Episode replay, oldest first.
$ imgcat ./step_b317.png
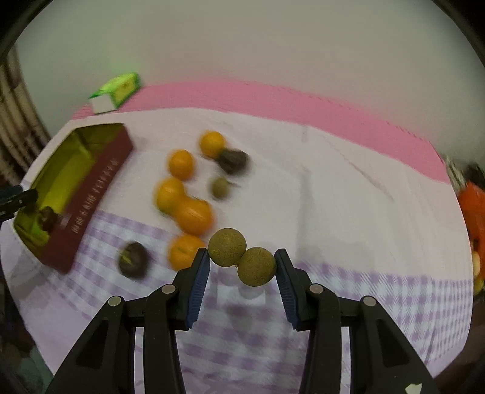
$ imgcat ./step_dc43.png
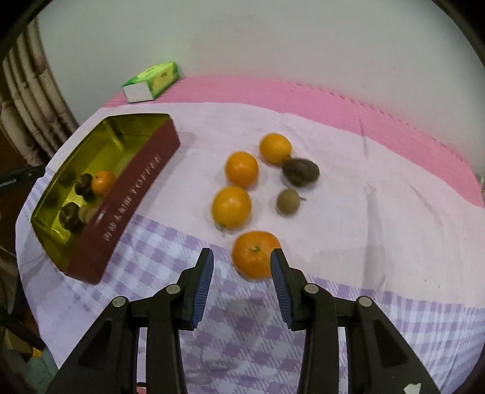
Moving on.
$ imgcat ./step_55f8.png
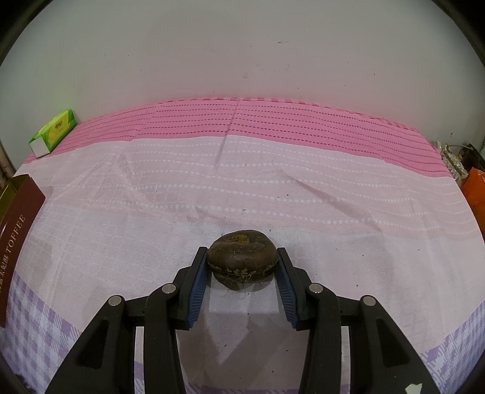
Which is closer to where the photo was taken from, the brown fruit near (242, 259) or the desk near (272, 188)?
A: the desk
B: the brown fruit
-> B
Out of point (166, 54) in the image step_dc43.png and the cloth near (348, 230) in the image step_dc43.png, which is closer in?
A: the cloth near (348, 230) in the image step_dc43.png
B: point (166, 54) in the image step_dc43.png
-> A
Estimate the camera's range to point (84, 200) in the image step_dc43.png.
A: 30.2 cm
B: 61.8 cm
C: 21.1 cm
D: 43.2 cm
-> C
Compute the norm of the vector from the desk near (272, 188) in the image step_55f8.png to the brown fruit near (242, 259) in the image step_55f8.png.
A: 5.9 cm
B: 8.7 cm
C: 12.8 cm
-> B
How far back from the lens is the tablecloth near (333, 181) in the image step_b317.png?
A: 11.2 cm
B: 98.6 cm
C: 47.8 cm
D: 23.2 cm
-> D
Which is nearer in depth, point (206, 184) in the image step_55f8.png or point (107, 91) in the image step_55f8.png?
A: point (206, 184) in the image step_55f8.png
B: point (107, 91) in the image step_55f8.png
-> A
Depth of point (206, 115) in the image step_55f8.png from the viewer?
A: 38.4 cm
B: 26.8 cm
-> B
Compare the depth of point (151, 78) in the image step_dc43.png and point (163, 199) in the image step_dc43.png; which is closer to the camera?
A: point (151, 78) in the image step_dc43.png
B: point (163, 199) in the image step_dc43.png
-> B
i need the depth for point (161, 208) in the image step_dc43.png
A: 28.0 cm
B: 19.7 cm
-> B
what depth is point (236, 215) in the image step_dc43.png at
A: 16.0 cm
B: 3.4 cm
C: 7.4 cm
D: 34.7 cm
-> A
